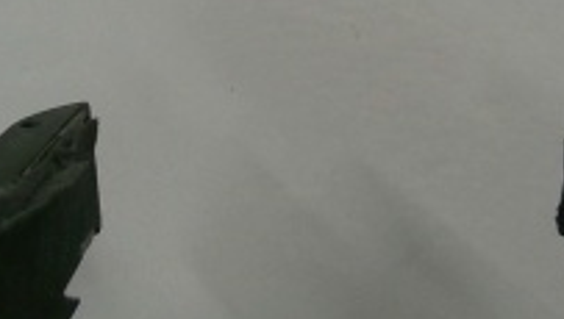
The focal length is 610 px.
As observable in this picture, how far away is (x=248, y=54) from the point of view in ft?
0.491

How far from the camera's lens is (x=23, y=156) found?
3.02 inches

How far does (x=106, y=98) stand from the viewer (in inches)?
5.68

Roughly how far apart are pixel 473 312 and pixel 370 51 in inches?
2.59

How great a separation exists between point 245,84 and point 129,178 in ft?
0.117

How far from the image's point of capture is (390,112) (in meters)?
0.148

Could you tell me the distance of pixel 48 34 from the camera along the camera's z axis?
0.148 meters

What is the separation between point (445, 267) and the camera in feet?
0.457

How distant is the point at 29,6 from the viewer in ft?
0.491

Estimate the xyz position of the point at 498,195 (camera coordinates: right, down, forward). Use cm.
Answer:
(5.1, 0.8, 14.4)

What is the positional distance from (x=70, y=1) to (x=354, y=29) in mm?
73

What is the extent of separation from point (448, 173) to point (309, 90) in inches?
1.52

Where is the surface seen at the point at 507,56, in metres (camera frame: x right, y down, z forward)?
(0.058, -0.027, 0.154)

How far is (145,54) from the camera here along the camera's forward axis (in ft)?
0.485

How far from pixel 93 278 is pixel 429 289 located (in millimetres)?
74

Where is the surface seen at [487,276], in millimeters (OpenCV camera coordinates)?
(46, 26, 139)

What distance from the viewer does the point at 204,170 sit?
0.463 ft

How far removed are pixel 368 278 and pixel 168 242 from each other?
45 mm
